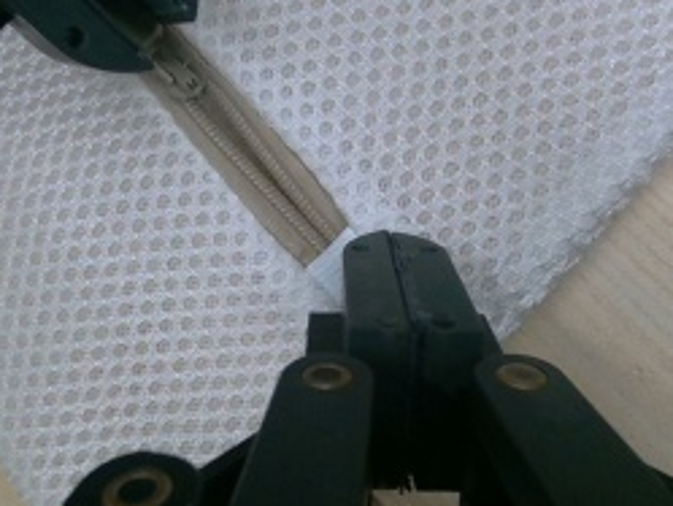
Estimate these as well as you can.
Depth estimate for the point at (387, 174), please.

0.114 m

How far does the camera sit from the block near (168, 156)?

block not found

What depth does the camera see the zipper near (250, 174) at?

0.119 m

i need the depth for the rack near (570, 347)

no rack in this image

